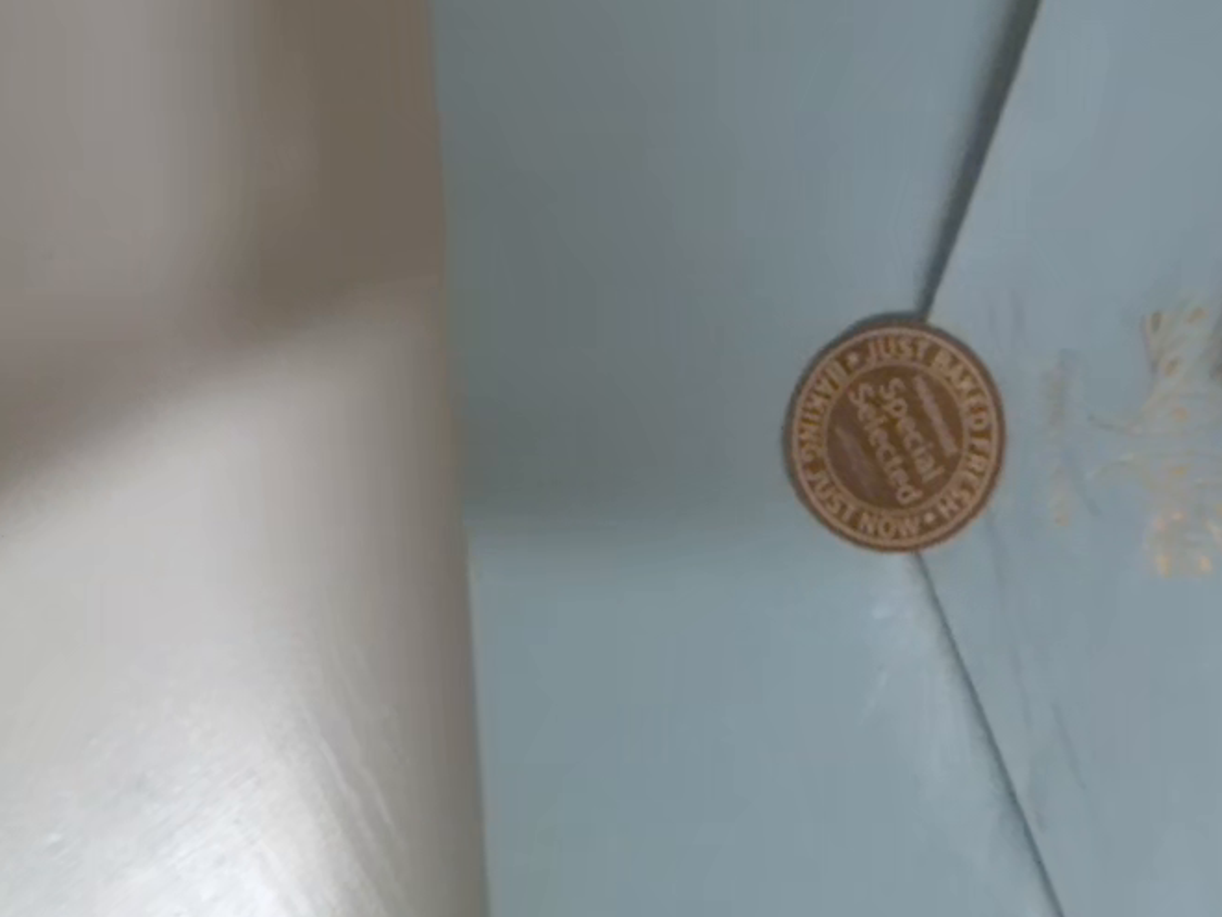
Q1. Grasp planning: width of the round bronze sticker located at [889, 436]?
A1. Close to 0.026 m.

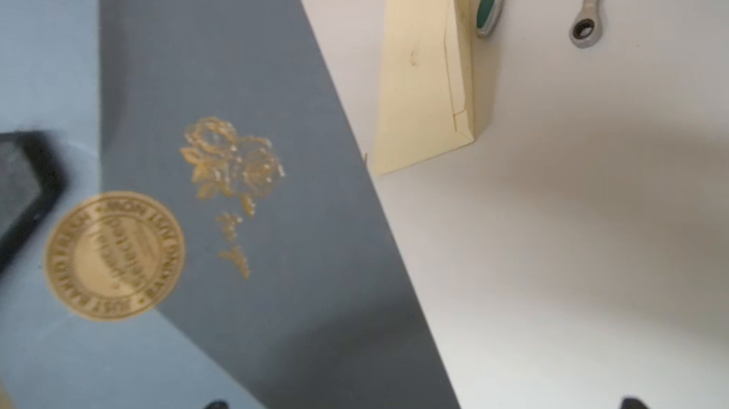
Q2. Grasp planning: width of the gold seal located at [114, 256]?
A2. Close to 0.030 m.

